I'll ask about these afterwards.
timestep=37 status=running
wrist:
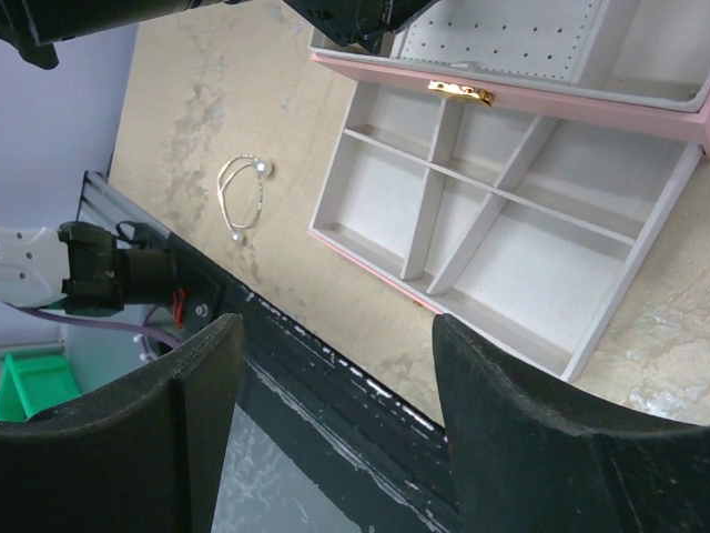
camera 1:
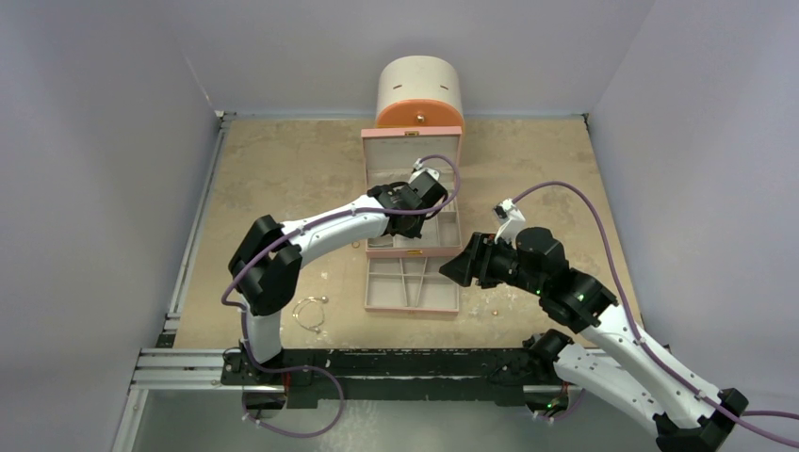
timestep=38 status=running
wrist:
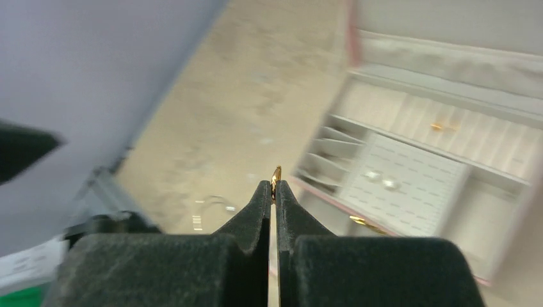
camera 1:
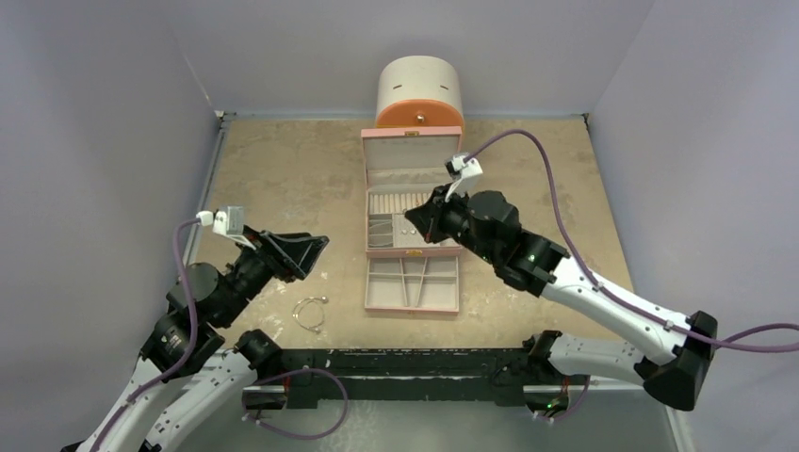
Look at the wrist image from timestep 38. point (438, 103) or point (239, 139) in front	point (438, 103)
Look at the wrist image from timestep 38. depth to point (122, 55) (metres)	0.616
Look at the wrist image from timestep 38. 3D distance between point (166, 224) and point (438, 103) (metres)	0.495
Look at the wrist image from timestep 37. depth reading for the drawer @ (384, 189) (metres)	0.370
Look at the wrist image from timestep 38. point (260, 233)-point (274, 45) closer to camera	point (260, 233)
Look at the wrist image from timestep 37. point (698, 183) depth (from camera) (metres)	0.252
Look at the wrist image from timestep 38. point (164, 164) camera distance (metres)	0.593
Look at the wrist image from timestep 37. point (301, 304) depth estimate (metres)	0.435
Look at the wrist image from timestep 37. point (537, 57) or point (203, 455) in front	point (203, 455)
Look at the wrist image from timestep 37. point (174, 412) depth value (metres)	0.087
